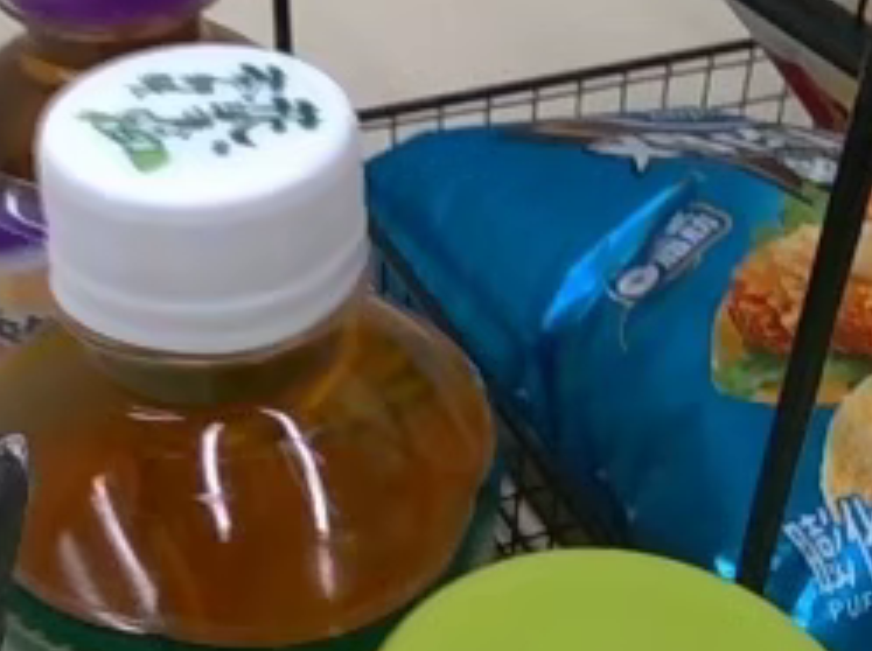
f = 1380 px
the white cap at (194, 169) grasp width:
2.9 centimeters.
